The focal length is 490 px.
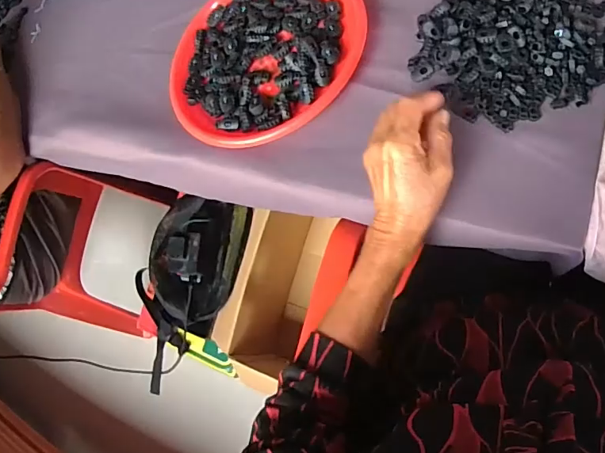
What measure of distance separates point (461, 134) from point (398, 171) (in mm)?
97

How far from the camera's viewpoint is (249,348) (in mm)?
963

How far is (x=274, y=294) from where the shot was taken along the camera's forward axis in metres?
0.986

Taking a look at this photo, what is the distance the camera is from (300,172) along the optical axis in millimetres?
475

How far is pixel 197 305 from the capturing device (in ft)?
3.268

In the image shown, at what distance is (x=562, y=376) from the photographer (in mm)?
299

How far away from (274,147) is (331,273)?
0.446ft

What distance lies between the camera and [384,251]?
391mm

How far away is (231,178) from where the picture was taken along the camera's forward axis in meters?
0.501

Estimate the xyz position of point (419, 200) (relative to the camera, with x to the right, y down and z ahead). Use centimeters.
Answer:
(9.2, -2.1, 37.7)

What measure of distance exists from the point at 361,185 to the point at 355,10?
18.6cm

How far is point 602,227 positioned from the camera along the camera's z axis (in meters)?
0.370

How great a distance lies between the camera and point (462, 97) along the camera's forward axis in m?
0.425

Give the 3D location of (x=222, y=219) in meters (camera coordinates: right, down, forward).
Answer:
(-0.170, -0.016, 1.025)

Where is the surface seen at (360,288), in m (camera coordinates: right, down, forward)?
(0.047, 0.050, 0.394)
